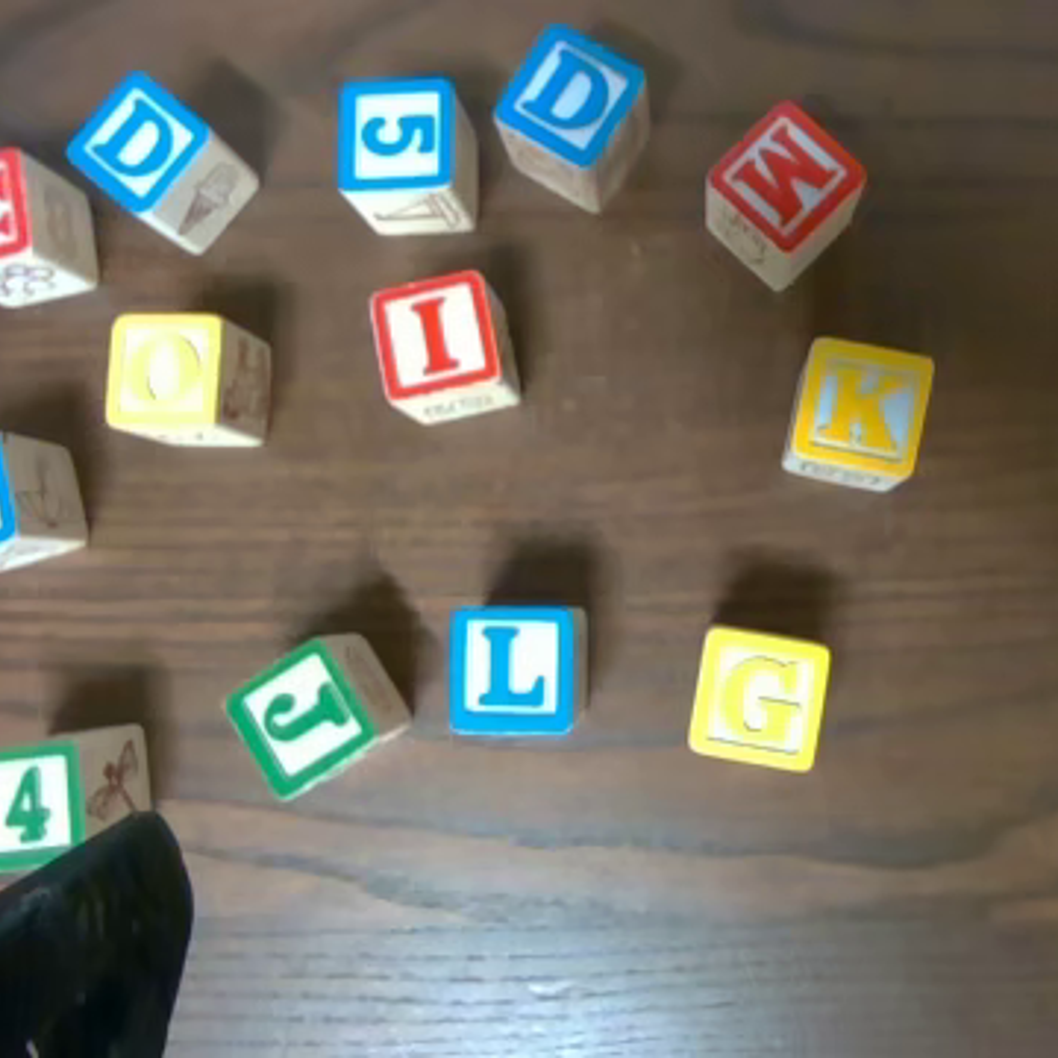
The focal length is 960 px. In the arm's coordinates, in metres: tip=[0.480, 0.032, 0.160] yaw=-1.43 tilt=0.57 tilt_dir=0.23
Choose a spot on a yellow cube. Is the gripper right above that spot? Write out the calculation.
Yellow cube: at (762, 671)
Spot straight below the gripper: (678, 738)
Error right in the image ≈ 0.021 m
Error up in the image ≈ 0.018 m
Image right, in the arm's axes = (cos(yaw), sin(yaw)) = (cos(-1.43), sin(-1.43)) = (0.140, -0.990)
Image up, in the arm's axes = (-sin(yaw), cos(yaw)) = (0.990, 0.140)
Move = error right * image right + error up * image up = 0.021 * (0.140, -0.990) + 0.018 * (0.990, 0.140) = (0.021, -0.018) m
Goal = tip + move = (0.480, 0.032) + (0.021, -0.018) = (0.501, 0.014) m
Distance to move = sqrt(0.021^2 + (-0.018)^2) = 0.028 m
Lined up (within 0.02 m)? 0.028 >= 0.02, so no
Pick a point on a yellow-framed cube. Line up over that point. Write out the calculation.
Yellow-framed cube: at (189, 365)
Spot straight below the gripper: (678, 738)
Error right in the image ≈ -0.125 m
Error up in the image ≈ 0.094 m
Image right, in the arm's axes = (cos(yaw), sin(yaw)) = (cos(-1.43), sin(-1.43)) = (0.140, -0.990)
Image up, in the arm's axes = (-sin(yaw), cos(yaw)) = (0.990, 0.140)
Move = error right * image right + error up * image up = -0.125 * (0.140, -0.990) + 0.094 * (0.990, 0.140) = (0.076, 0.137) m
Goal = tip + move = (0.480, 0.032) + (0.076, 0.137) = (0.556, 0.169) m
Distance to move = sqrt(0.076^2 + 0.137^2) = 0.157 m
Already lined up (within 0.02 m)? 0.157 >= 0.02, so no
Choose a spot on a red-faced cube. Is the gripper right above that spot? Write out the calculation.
Red-faced cube: at (7, 221)
Spot straight below the gripper: (678, 738)
Error right in the image ≈ -0.178 m
Error up in the image ≈ 0.134 m
Image right, in the arm's axes = (cos(yaw), sin(yaw)) = (cos(-1.43), sin(-1.43)) = (0.140, -0.990)
Image up, in the arm's axes = (-sin(yaw), cos(yaw)) = (0.990, 0.140)
Move = error right * image right + error up * image up = -0.178 * (0.140, -0.990) + 0.134 * (0.990, 0.140) = (0.108, 0.195) m
Goal = tip + move = (0.480, 0.032) + (0.108, 0.195) = (0.588, 0.227) m
Distance to move = sqrt(0.108^2 + 0.195^2) = 0.223 m
Lined up (within 0.02 m)? 0.223 >= 0.02, so no
